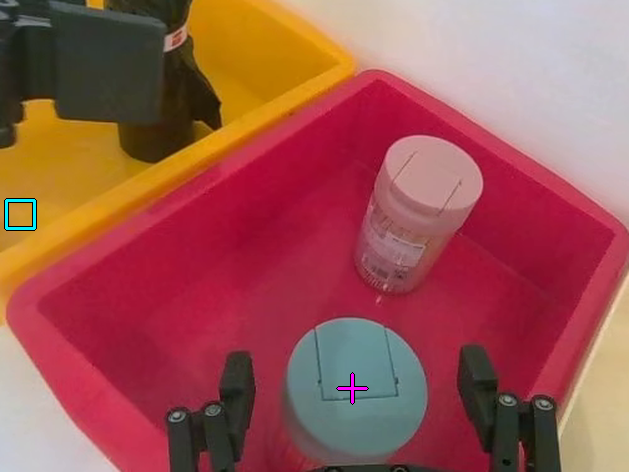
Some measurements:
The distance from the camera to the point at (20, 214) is 0.28 meters.
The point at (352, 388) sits 0.16 meters from the camera.
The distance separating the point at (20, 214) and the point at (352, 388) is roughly 0.22 meters.
